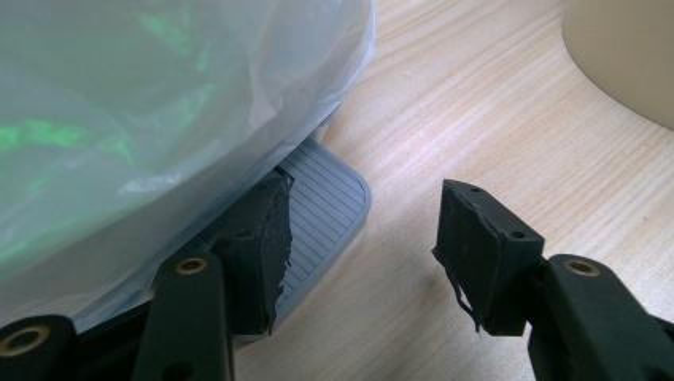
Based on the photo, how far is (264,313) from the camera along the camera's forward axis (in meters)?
0.071

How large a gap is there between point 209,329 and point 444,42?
17.8cm

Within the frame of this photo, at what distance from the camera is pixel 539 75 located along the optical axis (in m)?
0.165

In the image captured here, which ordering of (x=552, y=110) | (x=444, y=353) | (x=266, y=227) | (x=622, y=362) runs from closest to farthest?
(x=622, y=362) < (x=266, y=227) < (x=444, y=353) < (x=552, y=110)

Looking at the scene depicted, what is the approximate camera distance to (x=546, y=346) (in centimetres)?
6.4

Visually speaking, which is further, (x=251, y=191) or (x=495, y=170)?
(x=495, y=170)

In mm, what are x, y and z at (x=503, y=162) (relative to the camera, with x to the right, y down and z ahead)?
(67, -11, 139)

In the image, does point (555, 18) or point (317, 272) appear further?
point (555, 18)

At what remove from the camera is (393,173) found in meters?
0.138

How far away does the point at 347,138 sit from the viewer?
0.483 ft

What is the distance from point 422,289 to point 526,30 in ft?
0.506

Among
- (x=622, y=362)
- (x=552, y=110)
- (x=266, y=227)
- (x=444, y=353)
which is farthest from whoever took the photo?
(x=552, y=110)

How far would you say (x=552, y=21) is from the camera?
7.31 inches

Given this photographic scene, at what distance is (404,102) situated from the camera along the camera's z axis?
0.158m

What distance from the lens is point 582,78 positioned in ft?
0.533

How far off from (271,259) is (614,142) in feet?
0.495

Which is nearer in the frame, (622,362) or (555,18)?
(622,362)

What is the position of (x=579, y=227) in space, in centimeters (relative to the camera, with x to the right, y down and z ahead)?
(8.8, 1.3, 12.4)

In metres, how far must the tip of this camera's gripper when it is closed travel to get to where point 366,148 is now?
0.040

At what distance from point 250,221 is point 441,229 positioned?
5.5 cm

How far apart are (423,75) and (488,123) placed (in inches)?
1.54

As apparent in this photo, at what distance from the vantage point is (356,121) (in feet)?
0.498

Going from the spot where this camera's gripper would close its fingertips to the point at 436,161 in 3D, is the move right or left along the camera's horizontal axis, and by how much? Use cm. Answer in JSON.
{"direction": "right", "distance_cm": 3.1}

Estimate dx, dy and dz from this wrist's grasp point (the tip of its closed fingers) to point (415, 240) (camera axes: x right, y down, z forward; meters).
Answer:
(0.018, 0.010, 0.010)

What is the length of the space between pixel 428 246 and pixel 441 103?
0.070 meters

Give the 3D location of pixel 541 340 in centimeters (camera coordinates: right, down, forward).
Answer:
(3.9, 2.9, 6.5)

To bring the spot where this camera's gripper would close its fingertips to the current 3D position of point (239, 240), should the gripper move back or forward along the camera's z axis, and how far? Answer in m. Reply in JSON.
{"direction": "back", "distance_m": 0.047}
